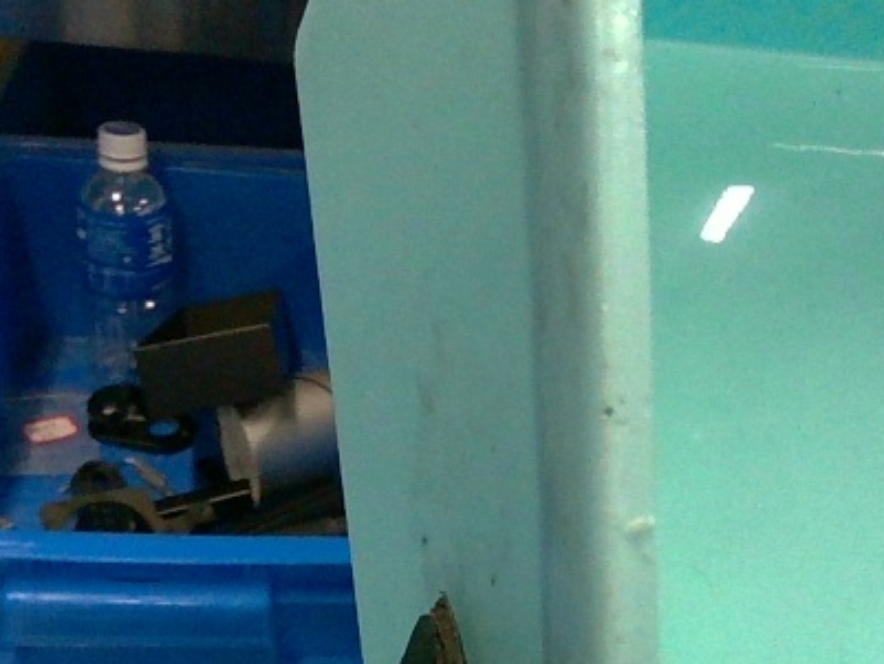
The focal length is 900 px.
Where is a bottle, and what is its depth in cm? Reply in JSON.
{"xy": [122, 215], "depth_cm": 59.9}
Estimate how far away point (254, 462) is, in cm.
55.3
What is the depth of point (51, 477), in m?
0.600
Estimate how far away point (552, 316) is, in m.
0.062
